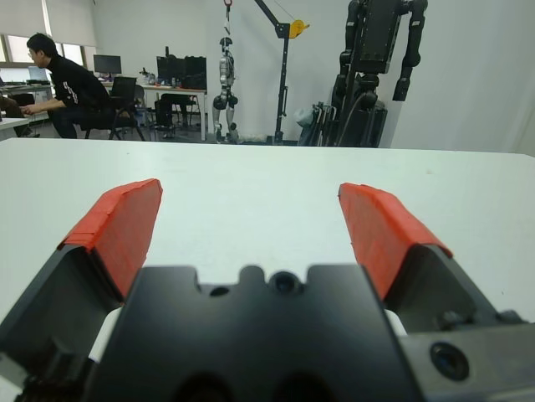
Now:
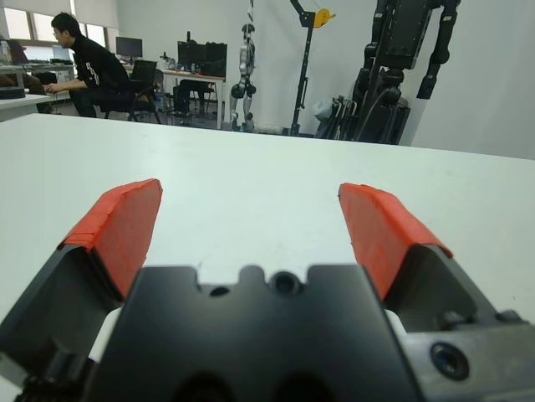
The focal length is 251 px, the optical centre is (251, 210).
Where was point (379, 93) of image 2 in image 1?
[356, 97]
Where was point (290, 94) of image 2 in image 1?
[271, 103]
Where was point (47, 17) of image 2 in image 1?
[22, 38]
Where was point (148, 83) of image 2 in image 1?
[128, 99]
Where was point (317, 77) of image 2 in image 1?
[296, 85]
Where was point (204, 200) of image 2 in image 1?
[194, 215]
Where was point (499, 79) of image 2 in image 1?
[469, 78]
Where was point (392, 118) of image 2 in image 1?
[371, 121]
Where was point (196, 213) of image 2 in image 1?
[188, 229]
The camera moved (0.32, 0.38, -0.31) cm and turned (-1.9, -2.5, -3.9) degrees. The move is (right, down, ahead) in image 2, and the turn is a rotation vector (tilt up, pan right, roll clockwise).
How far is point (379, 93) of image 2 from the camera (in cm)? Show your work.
Match in image 1: (356, 97)
Lens distortion: small
Corrected for the turn = (356, 97) rotated by (1.9, 2.5, 3.9) degrees = (379, 93)
Shift in x = 379 - 379 = 0 px, too small to triangulate
Depth ≈ 195.2 cm
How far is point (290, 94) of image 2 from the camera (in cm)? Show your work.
Match in image 1: (271, 103)
Lens distortion: small
Corrected for the turn = (271, 103) rotated by (1.9, 2.5, 3.9) degrees = (290, 94)
Shift in x = 290 - 290 = 0 px, too small to triangulate
Depth ≈ 303.7 cm
